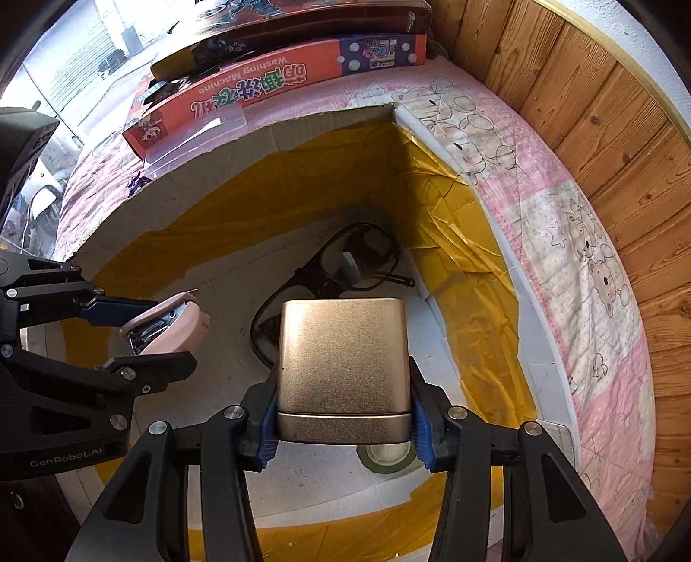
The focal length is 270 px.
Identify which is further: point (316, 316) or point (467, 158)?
point (467, 158)

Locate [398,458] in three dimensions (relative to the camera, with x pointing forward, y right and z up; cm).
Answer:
(17.1, 4.1, -12.5)

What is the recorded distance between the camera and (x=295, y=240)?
21.9 cm

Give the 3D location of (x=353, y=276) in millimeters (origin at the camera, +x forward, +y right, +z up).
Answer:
(208, 6, 13)

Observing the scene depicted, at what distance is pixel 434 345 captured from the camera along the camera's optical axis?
201mm

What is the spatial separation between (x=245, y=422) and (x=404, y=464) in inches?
5.98

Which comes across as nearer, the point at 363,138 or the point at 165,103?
the point at 363,138

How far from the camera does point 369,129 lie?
13.1cm

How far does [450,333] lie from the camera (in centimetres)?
18.3

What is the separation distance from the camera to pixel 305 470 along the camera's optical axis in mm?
176

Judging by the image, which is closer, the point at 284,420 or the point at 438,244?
the point at 284,420

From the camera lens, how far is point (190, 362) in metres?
0.12

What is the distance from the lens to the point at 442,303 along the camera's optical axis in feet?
0.59

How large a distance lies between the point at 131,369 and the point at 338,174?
0.542ft

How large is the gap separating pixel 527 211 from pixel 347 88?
11.13 inches

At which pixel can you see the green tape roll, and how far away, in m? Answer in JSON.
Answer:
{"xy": [385, 458], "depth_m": 0.173}

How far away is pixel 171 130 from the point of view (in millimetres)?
246

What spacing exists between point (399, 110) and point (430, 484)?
0.774 feet

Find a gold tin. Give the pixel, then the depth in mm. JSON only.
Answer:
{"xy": [343, 359], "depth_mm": 87}
